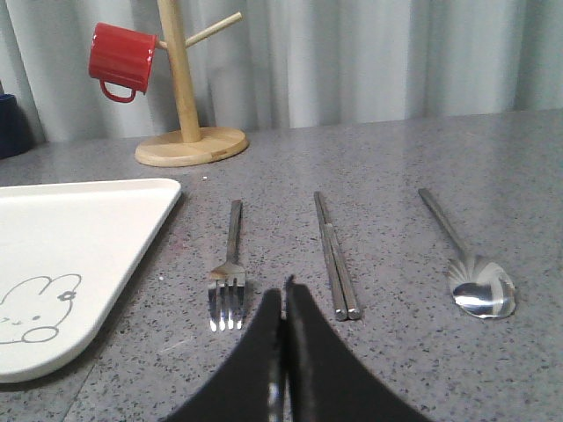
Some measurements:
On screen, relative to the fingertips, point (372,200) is higher.
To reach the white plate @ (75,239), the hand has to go left.
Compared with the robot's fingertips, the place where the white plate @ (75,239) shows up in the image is higher.
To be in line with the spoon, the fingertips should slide 0.117 meters to the right.
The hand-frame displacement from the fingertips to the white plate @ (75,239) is 0.177 meters to the left, 0.089 meters down and 0.235 meters forward.
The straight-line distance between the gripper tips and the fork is 0.153 meters.
